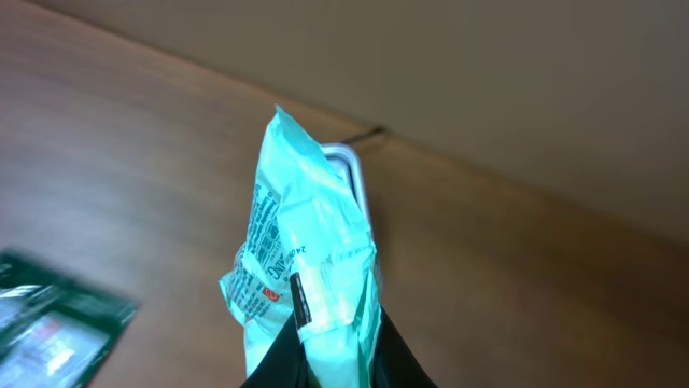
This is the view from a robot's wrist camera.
Say which is more distant from the camera: point <128, 94> or point <600, 100>. -> Point <128, 94>.
Checking: how far is point <135, 135> from point <213, 234>? -> I'd say 6.3in.
how far is point <134, 291> from point <570, 18> in real life -> About 18.3in apart.
Point <134, 291> or point <570, 18>, which one's closer? -> It looks like point <570, 18> is nearer.
